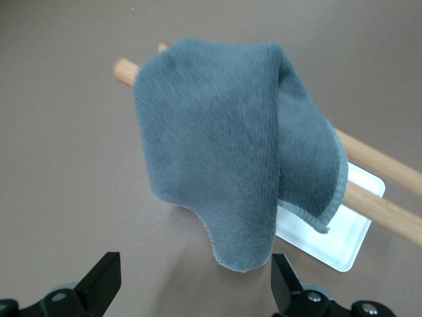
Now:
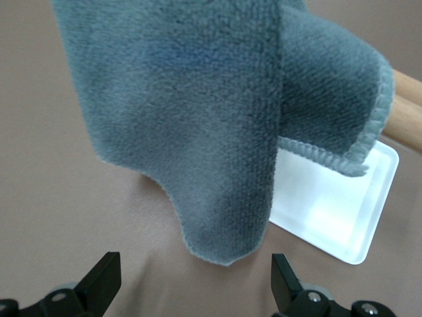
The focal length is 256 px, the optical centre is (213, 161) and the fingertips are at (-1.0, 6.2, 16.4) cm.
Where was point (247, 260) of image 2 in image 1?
[258, 269]
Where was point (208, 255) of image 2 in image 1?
[231, 266]
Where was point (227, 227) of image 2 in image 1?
[245, 252]
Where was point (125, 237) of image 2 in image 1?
[163, 245]
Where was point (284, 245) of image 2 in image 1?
[289, 254]
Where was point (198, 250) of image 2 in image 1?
[224, 262]
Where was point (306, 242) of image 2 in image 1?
[306, 252]
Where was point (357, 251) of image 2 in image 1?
[345, 262]
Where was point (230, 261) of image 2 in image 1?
[246, 270]
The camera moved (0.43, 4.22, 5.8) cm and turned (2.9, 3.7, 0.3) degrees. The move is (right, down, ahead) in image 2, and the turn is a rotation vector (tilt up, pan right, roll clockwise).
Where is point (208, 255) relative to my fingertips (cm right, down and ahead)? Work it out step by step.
Match in image 1: (231, 266)
Lens distortion: small
Without the rotation = (231, 266) rotated by (-2.9, -3.7, -0.3) degrees = (215, 281)
Parallax in y = 281 - 255 = 26 px
Pixels from centre = 281 - 161 = 120 px
Depth = (focal length * move down - pixels from centre * move ahead) / parallax = (256 * 4.22 - 120 * 5.8) / 26 = (1080.32 - 696) / 26 = 384.32 / 26 = 14.8 cm
Right of the camera = (x - centre x) * depth / focal length = (208 - 213) * 14.8 / 256 = -0.3 cm
Down from the camera = (y - centre y) * depth / focal length = (255 - 161) * 14.8 / 256 = 5.4 cm
From the fingertips = (right, down, depth) - fingertips = (-0.3, 5.4, 14.8) - (-1.0, 6.2, 16.4) = (0.7, -0.8, -1.6) cm
Between the fingers? yes
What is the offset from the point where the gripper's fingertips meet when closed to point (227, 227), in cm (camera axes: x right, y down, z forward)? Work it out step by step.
Match in image 1: (245, 252)
Lens distortion: small
Without the rotation = (245, 252) rotated by (-2.9, -3.7, -0.3) degrees = (229, 266)
Parallax in y = 266 - 227 = 39 px
Pixels from centre = 266 - 161 = 105 px
Depth = (focal length * move down - pixels from centre * move ahead) / parallax = (256 * 4.22 - 105 * 5.8) / 39 = (1080.32 - 609) / 39 = 471.32 / 39 = 12.1 cm
Right of the camera = (x - centre x) * depth / focal length = (227 - 213) * 12.1 / 256 = 0.7 cm
Down from the camera = (y - centre y) * depth / focal length = (227 - 161) * 12.1 / 256 = 3.1 cm
From the fingertips = (right, down, depth) - fingertips = (0.7, 3.1, 12.1) - (-1.0, 6.2, 16.4) = (1.7, -3.1, -4.3) cm
Between the fingers? no
